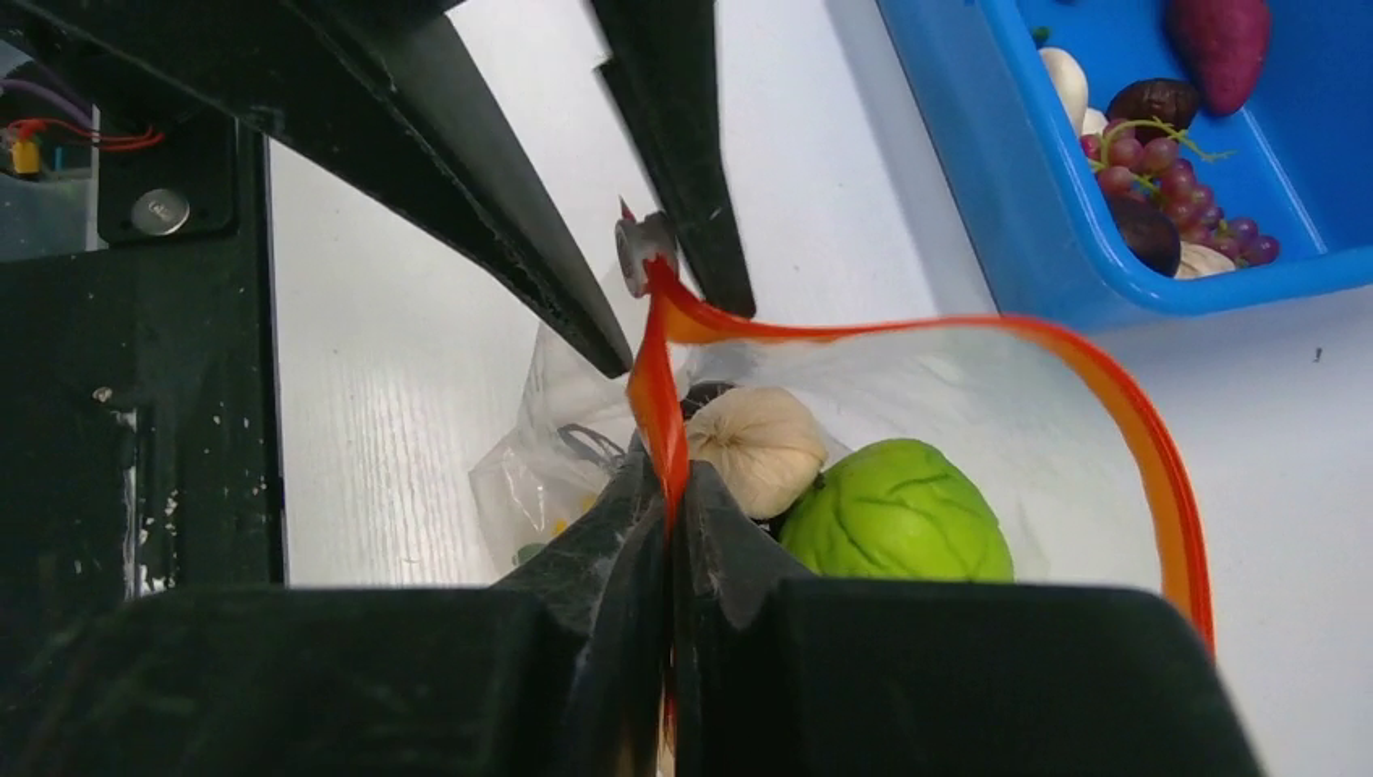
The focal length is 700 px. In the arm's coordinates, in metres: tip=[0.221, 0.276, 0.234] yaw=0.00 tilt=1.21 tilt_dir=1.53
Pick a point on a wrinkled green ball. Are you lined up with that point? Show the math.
Wrinkled green ball: at (894, 518)
Going straight down, the gripper lands at: (669, 470)
Offset right in the image ≈ 0.072 m
Offset up in the image ≈ -0.001 m
Image right, in the arm's axes = (cos(yaw), sin(yaw)) = (cos(0.00), sin(0.00)) = (1.000, 0.000)
Image up, in the arm's axes = (-sin(yaw), cos(yaw)) = (0.000, 1.000)
Move = offset right * image right + offset up * image up = 0.072 * (1.000, 0.000) + (-0.001) * (0.000, 1.000) = (0.072, -0.001) m
New position = tip + move = (0.221, 0.276) + (0.072, -0.001) = (0.293, 0.275) m
Distance to move = sqrt(0.072^2 + (-0.001)^2) = 0.072 m
Lined up (within 0.02 m)? 0.072 >= 0.02, so no
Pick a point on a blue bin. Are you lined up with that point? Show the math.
Blue bin: at (1066, 274)
Going straight down, the gripper lands at: (669, 470)
Offset right in the image ≈ 0.214 m
Offset up in the image ≈ 0.139 m
Image right, in the arm's axes = (cos(yaw), sin(yaw)) = (cos(0.00), sin(0.00)) = (1.000, 0.000)
Image up, in the arm's axes = (-sin(yaw), cos(yaw)) = (0.000, 1.000)
Move = offset right * image right + offset up * image up = 0.214 * (1.000, 0.000) + 0.139 * (0.000, 1.000) = (0.214, 0.139) m
New position = tip + move = (0.221, 0.276) + (0.214, 0.139) = (0.435, 0.415) m
Distance to move = sqrt(0.214^2 + 0.139^2) = 0.255 m
Lined up (within 0.02 m)? 0.255 >= 0.02, so no
